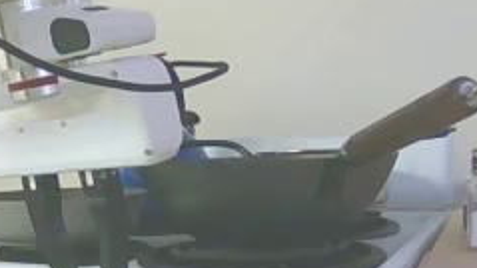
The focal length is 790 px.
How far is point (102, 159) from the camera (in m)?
0.547
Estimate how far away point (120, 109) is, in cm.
52.6
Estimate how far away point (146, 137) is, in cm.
51.6
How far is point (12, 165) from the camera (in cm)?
60.5
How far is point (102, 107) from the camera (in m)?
0.539
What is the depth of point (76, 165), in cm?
56.4
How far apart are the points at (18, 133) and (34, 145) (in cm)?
1.8
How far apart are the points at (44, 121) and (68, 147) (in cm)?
2.8
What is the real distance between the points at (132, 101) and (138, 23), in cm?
5.7
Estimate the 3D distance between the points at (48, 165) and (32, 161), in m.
0.016
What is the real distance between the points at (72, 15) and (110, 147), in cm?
9.1
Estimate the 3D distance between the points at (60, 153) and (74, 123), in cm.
2.8
